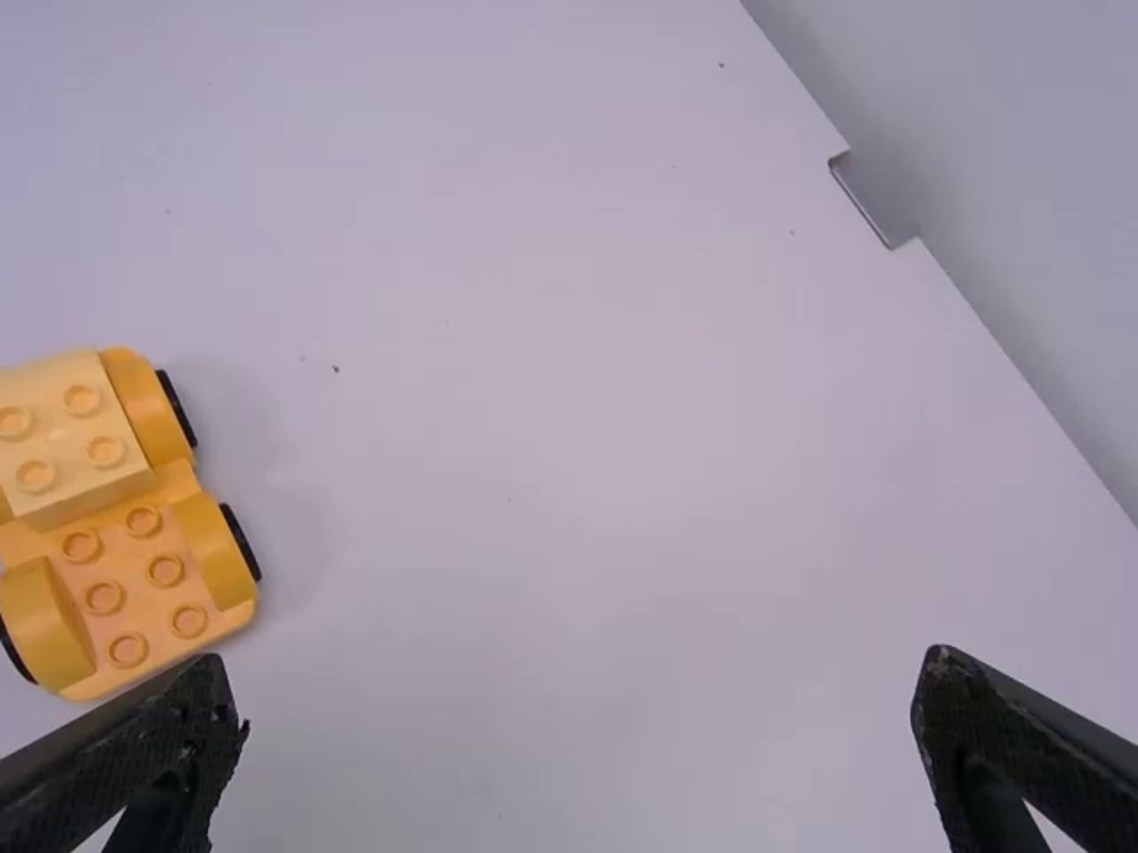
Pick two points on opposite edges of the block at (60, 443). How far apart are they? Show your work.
Actual size ≈ 4.4 cm
Opposite edges: (33, 363), (84, 515)
Size in the image = √((84 − 33)² + (515 − 363)²) = 160 px
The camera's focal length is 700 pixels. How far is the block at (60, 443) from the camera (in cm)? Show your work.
Distance = focal length × actual size / size in the image = 700 × 4.4 / 160 = 19.3 cm
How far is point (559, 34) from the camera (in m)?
0.361
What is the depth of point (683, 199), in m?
0.351
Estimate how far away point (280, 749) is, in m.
0.210
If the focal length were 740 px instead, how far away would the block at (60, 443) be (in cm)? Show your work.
Distance = focal length × actual size / size in the image = 740 × 4.4 / 160 = 20.4 cm
